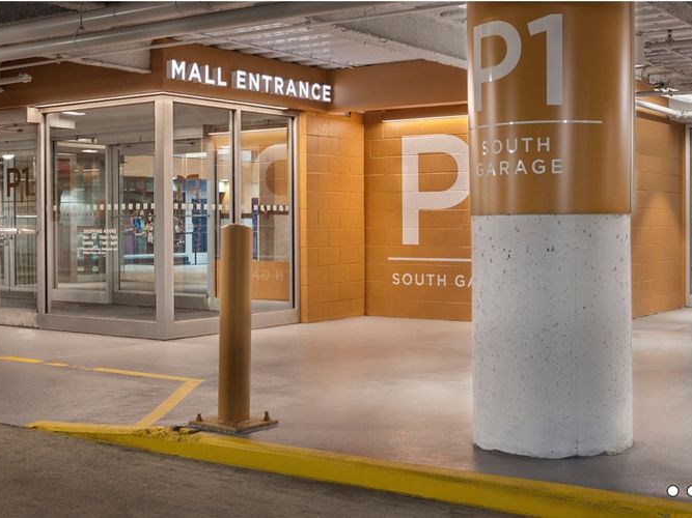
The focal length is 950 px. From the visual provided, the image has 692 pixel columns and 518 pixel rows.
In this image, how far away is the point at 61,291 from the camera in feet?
42.7

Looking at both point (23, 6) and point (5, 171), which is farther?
point (5, 171)

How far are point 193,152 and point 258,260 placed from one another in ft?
6.13

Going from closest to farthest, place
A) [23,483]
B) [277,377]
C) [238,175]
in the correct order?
[23,483], [277,377], [238,175]

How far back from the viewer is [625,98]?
5.61 m

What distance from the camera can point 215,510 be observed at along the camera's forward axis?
16.0ft

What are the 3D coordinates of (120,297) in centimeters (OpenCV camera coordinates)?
(-335, 58, 1402)

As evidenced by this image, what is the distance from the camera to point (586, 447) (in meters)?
5.54

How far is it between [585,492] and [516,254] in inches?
58.5

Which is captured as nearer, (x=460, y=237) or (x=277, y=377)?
(x=277, y=377)

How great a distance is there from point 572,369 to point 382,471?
49.6 inches

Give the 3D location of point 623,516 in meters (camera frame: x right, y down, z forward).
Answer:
(1.34, 1.24, 4.58)

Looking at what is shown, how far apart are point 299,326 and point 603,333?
24.9ft

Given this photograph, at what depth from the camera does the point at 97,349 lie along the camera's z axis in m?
10.6

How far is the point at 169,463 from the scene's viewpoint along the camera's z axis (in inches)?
233

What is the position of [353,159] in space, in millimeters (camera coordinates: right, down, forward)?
(107, -1481, 14003)

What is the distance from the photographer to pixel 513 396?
562cm

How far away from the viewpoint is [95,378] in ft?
28.4

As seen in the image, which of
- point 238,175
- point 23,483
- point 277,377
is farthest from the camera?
point 238,175

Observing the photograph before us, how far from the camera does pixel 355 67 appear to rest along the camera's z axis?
13183mm

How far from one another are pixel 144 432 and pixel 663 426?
3490 millimetres

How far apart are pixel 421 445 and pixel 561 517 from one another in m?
1.31

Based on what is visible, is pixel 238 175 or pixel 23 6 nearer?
pixel 23 6
